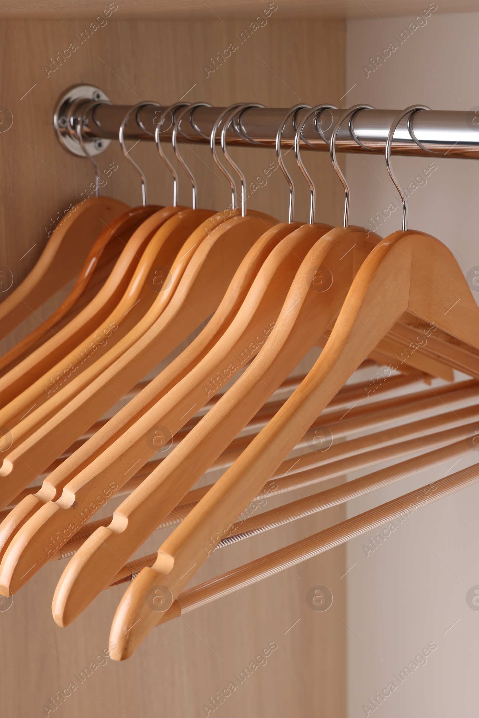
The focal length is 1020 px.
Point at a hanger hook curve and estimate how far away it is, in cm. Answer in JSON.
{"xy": [388, 146], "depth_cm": 51.6}
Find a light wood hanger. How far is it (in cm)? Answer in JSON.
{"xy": [235, 418], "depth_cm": 48.9}
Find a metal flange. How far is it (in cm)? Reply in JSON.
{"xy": [72, 119], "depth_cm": 68.3}
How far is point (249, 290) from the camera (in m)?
0.54
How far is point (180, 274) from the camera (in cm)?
57.5
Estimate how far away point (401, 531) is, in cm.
88.2
